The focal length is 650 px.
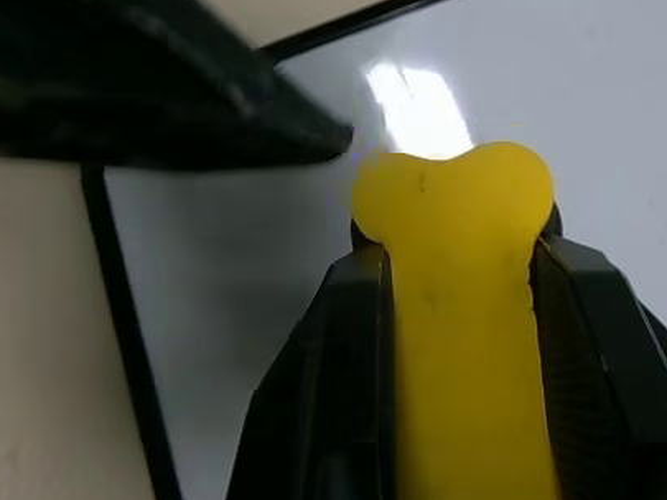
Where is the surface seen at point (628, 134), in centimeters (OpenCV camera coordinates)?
(5.7, -2.2, 11.9)

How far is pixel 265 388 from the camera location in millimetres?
72

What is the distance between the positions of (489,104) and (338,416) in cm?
8.0

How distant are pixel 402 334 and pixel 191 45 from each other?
4.9 cm

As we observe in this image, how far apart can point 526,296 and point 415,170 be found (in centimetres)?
2.6

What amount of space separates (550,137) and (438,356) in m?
0.055

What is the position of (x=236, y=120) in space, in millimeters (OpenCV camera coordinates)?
(-11, -15, 75)

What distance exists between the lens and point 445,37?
0.421ft

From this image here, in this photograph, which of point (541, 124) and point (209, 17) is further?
point (541, 124)

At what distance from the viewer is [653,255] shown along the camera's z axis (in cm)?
11.4

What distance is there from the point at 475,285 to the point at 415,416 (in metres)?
0.021

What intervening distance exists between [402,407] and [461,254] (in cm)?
2.4

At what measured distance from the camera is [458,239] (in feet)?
0.320

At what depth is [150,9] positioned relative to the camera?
66 millimetres

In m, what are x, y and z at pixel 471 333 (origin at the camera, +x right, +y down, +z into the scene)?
(0.020, 0.012, 0.093)

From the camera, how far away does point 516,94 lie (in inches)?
4.91

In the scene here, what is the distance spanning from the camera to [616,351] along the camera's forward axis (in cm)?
6.8

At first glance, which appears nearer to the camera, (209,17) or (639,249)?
(209,17)

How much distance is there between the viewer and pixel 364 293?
3.20 inches

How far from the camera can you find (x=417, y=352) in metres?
0.093
